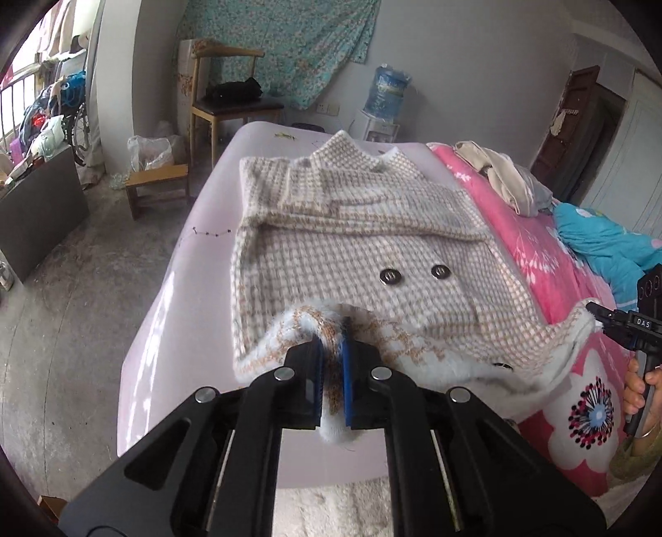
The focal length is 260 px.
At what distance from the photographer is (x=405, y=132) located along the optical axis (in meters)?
1.878

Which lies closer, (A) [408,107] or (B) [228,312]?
(B) [228,312]

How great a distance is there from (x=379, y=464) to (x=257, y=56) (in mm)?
1685

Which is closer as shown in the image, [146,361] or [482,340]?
[146,361]

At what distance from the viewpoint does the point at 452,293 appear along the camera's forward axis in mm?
306

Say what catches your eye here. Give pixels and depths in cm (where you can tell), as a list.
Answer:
- water dispenser (383,108)
- wooden chair (231,108): 94.7 cm
- beige-and-white checked knit coat (360,252): 32.3 cm
- pink flowered blanket (550,264): 42.1 cm
- blue quilt (600,244)
- low stool (159,188): 95.9 cm

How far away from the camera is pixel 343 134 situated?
0.513 meters

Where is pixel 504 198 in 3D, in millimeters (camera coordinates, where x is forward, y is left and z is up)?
(594, -496, 186)

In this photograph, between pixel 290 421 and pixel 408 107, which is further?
pixel 408 107

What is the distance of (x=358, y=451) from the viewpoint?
0.601ft

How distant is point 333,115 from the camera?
1.708 metres

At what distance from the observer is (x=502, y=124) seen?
1813mm

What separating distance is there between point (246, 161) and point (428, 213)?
32.0 centimetres

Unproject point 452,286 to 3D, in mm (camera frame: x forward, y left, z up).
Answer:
(314, -161, -31)

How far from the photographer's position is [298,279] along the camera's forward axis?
0.276 m

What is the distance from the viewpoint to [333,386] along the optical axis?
90 mm

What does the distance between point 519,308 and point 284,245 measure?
379 mm

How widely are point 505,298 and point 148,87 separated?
180.8cm
